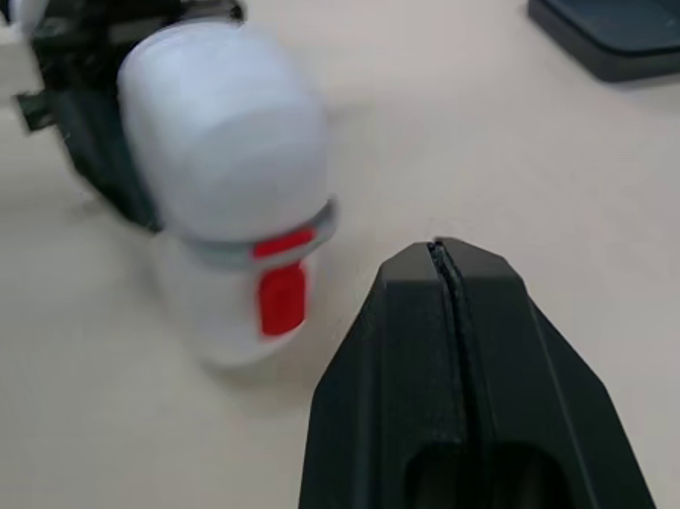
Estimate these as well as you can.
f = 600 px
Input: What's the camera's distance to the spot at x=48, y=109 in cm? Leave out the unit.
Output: 20.9
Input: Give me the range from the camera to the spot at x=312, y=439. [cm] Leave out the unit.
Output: 6.5
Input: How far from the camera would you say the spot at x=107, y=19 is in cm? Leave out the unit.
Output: 20.1
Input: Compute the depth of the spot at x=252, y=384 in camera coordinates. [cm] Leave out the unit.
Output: 22.2
